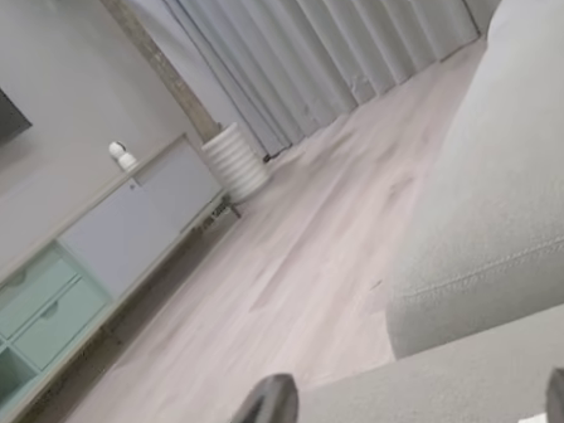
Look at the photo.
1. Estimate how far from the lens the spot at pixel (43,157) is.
319.0 cm, roughly.
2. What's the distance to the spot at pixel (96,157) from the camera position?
Close to 341.1 cm.
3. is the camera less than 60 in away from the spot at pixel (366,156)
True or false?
false
